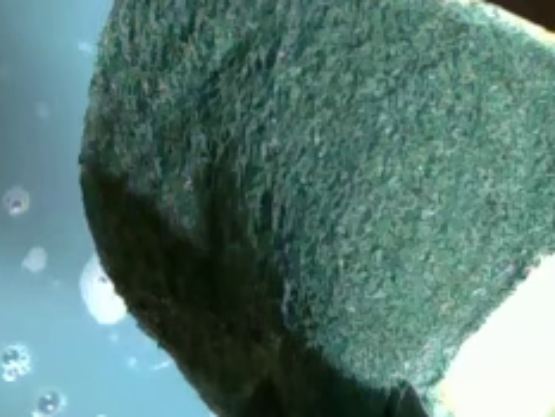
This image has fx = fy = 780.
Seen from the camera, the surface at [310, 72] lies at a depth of 8.5cm.
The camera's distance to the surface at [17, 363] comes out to 23.2cm.
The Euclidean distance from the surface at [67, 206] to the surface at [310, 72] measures 17.3cm.
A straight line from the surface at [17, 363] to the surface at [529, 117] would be 18.6cm long.
